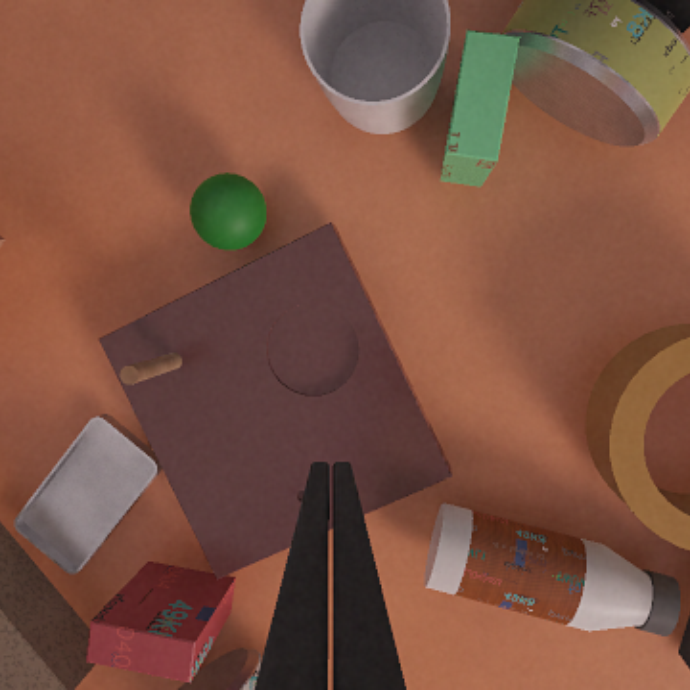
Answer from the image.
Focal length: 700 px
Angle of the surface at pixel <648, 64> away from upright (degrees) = 65
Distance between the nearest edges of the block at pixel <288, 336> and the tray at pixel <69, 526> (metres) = 0.007
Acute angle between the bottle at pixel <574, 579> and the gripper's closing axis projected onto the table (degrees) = 13
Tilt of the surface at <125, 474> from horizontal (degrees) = 0
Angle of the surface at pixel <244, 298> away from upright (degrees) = 90
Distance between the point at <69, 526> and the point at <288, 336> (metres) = 0.177
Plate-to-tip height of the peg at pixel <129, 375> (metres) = 0.059
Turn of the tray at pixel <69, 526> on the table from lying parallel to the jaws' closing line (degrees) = 51
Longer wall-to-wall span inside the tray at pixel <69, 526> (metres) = 0.083
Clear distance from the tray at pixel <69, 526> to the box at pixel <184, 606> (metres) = 0.027
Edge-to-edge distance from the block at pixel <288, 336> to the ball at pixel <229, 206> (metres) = 0.009
